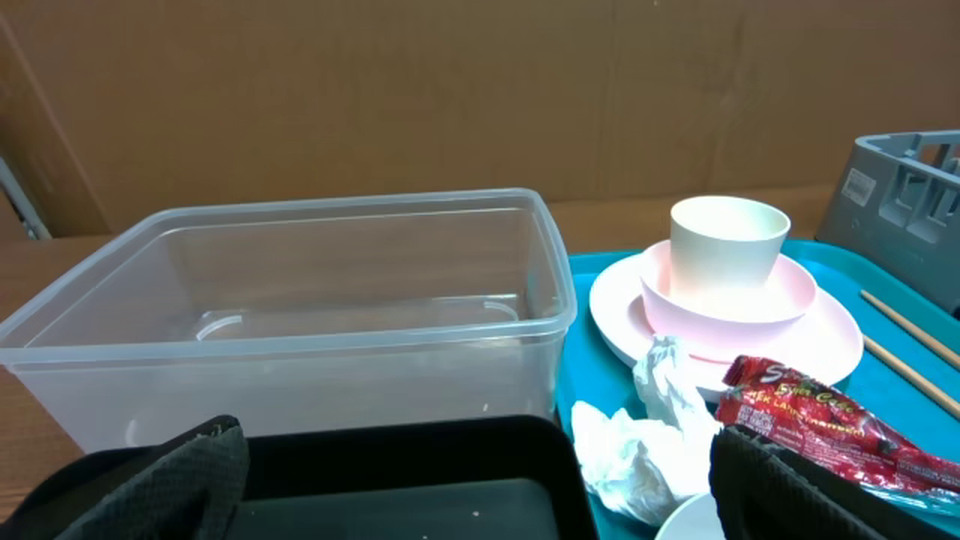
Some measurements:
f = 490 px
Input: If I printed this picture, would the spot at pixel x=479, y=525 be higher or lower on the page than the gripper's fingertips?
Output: Lower
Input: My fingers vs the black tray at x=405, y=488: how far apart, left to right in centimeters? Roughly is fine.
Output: Left: 4 centimetres
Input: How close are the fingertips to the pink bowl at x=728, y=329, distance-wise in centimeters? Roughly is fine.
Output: 27 centimetres
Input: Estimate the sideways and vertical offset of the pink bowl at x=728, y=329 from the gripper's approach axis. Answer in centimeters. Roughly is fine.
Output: Right: 16 centimetres; down: 10 centimetres
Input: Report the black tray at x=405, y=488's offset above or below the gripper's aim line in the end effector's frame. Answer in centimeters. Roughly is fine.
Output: Down: 16 centimetres
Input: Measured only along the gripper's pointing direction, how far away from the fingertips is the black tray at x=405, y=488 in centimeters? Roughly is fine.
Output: 12 centimetres
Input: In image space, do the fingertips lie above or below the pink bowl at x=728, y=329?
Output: Below
